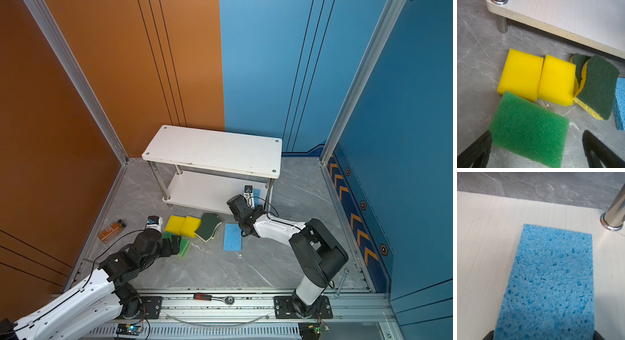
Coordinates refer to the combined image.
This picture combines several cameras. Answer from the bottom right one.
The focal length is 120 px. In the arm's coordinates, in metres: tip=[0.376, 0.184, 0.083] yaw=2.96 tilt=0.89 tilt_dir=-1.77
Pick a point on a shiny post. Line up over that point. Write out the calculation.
Shiny post: pixel (624, 198)
Where the gripper would land: (543, 337)
Error right in the picture ≈ 0.087 m
Error up in the picture ≈ 0.125 m
Picture right, in the arm's axes = (cos(yaw), sin(yaw)) = (cos(2.96), sin(2.96)) = (-0.984, 0.181)
Picture up, in the arm's axes = (-sin(yaw), cos(yaw)) = (-0.181, -0.984)
Move = error right · picture right + error up · picture up = 0.087 · (-0.984, 0.181) + 0.125 · (-0.181, -0.984) = (-0.108, -0.107) m
Target = tip + move = (0.376, 0.184) + (-0.108, -0.107) = (0.268, 0.077) m
Length of the move = √((-0.108)² + (-0.107)²) = 0.152 m
Lined up before moving (within 0.02 m)? 0.152 ≥ 0.02, so no
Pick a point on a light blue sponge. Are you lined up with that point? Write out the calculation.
Light blue sponge: pixel (550, 287)
Where the gripper would land: (543, 337)
Error right in the picture ≈ 0.006 m
Error up in the picture ≈ 0.037 m
Picture right, in the arm's axes = (cos(yaw), sin(yaw)) = (cos(2.96), sin(2.96)) = (-0.984, 0.181)
Picture up, in the arm's axes = (-sin(yaw), cos(yaw)) = (-0.181, -0.984)
Move = error right · picture right + error up · picture up = 0.006 · (-0.984, 0.181) + 0.037 · (-0.181, -0.984) = (-0.013, -0.035) m
Target = tip + move = (0.376, 0.184) + (-0.013, -0.035) = (0.363, 0.149) m
Length of the move = √((-0.013)² + (-0.035)²) = 0.037 m
Lined up (within 0.02 m)? 0.037 ≥ 0.02, so no
